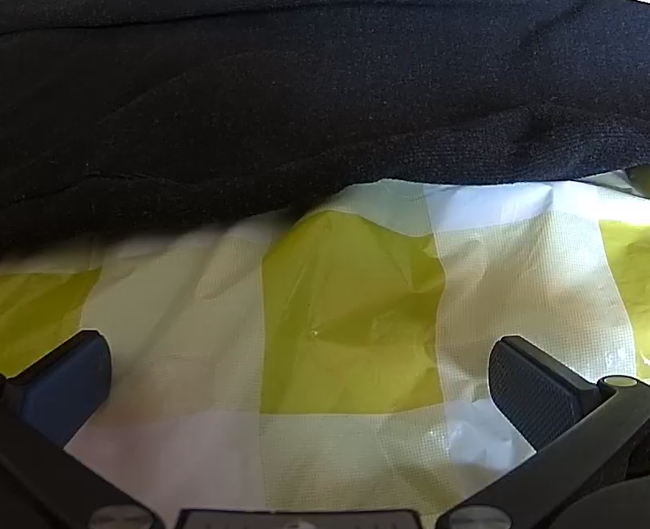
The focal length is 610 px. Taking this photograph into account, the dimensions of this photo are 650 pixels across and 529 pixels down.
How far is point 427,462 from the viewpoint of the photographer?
0.145 m

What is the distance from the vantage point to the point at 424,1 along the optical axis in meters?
0.258

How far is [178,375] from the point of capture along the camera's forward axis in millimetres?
152

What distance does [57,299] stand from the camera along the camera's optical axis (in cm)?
17.4

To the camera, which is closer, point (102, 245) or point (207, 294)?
point (207, 294)

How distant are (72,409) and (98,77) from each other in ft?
0.560

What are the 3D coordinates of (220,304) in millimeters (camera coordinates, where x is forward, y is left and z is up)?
(161, 28, -11)

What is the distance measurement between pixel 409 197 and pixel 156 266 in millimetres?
80

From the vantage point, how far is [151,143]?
20.1cm

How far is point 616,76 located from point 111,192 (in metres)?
0.216

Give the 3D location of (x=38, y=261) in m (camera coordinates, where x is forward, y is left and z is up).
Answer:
(0.183, 0.092, 0.000)

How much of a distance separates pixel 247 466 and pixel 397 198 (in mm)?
92

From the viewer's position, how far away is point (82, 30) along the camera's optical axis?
256 mm

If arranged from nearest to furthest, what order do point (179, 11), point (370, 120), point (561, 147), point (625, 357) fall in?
point (625, 357)
point (561, 147)
point (370, 120)
point (179, 11)

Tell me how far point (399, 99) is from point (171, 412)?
15.0 cm

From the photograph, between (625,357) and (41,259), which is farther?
(41,259)

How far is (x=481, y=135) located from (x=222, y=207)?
0.273ft

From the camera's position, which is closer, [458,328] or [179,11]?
[458,328]

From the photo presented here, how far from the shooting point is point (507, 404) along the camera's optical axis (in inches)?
4.97

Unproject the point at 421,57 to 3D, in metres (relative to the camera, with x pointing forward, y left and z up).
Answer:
(0.251, -0.042, 0.088)

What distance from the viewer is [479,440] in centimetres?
14.9

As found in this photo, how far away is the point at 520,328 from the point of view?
165mm

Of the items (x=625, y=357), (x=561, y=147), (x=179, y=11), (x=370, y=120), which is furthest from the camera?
(x=179, y=11)
